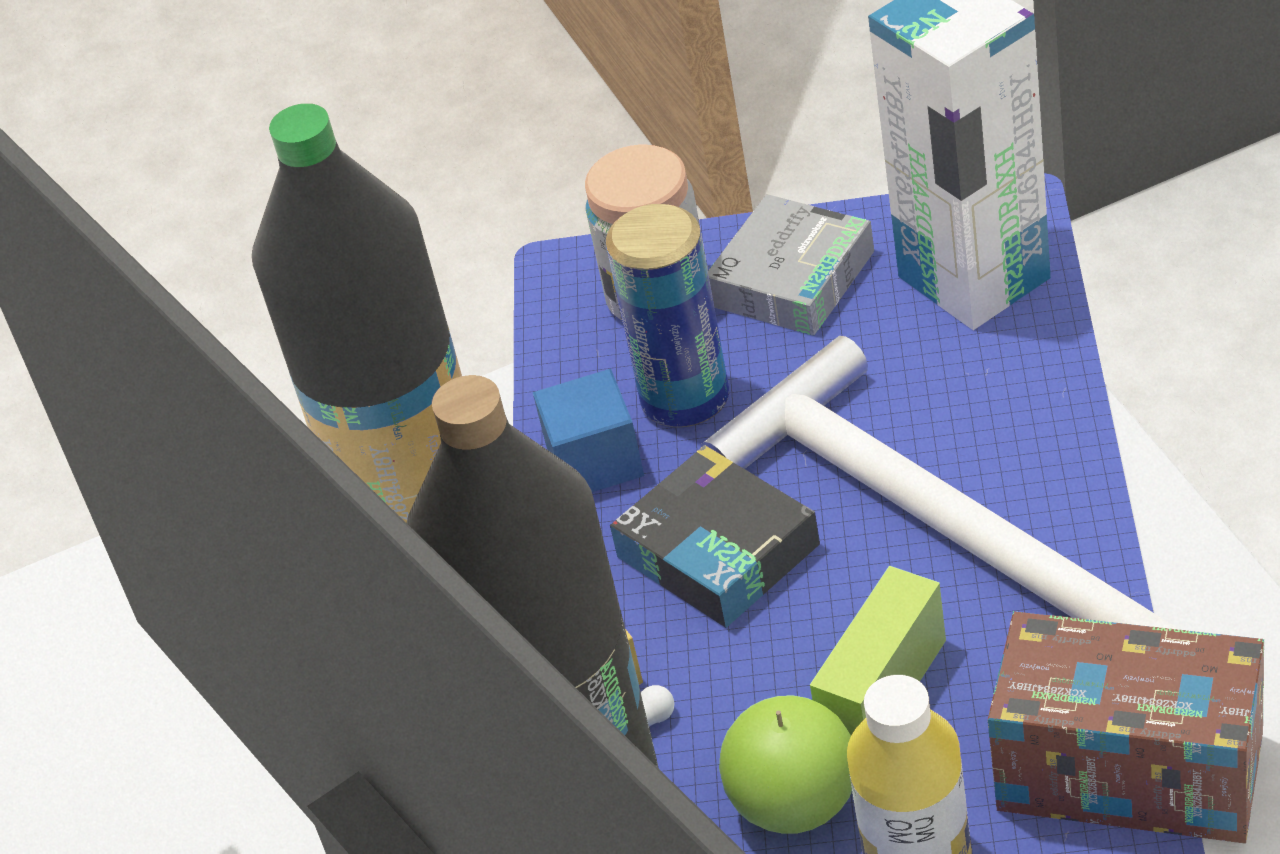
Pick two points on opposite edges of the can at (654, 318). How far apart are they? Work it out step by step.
Real span ≈ 5.2 cm
Endpoints: (623, 325), (713, 306)
Span in pixels = sqrt((713 - 623)^2 + (325 - 306)^2) = 92 px
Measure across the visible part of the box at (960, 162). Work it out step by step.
Real span ≈ 9.0 cm
Endpoints: (886, 167), (1042, 158)
Span in pixels = sqrt((1042 - 886)^2 + (167 - 158)^2) = 156 px
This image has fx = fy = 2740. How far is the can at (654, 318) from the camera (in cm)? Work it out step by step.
Depth = focal length * real span / span in pixels = 2740 * 5.2 / 92 = 154.9 cm
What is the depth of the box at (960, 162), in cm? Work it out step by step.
Depth = focal length * real span / span in pixels = 2740 * 9.0 / 156 = 158.1 cm
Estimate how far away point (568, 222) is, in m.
3.181
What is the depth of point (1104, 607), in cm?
142.9
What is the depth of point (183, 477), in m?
1.081
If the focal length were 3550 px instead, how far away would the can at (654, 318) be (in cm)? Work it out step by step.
Depth = focal length * real span / span in pixels = 3550 * 5.2 / 92 = 200.7 cm
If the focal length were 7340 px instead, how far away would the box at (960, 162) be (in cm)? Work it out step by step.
Depth = focal length * real span / span in pixels = 7340 * 9.0 / 156 = 423.5 cm
